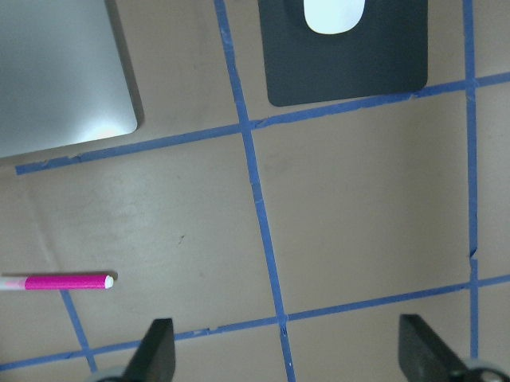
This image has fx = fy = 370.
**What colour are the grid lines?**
Blue

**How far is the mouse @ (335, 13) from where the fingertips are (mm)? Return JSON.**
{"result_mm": 300}

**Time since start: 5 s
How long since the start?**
5 seconds

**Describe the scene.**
A beige surface is divided into a grid by blue lines. A silver, flat object with a rounded corner is at the upper left, a white object rests on a dark pad at the top, and a pink and white pen-like object lies at the left. Two dark gripper fingertips show at the bottom edge.

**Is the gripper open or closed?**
The gripper is open.

